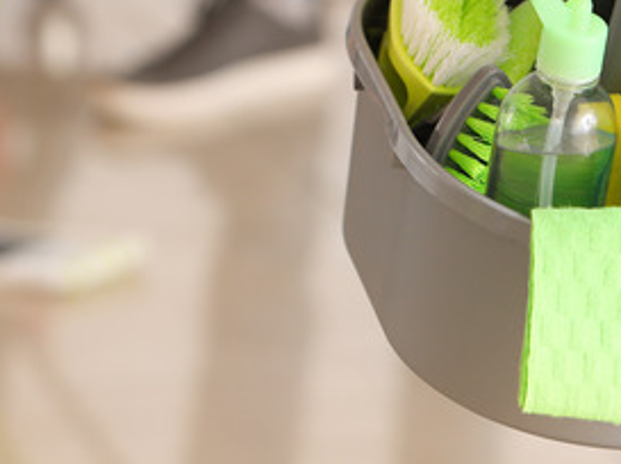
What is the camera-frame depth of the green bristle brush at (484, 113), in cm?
194.2
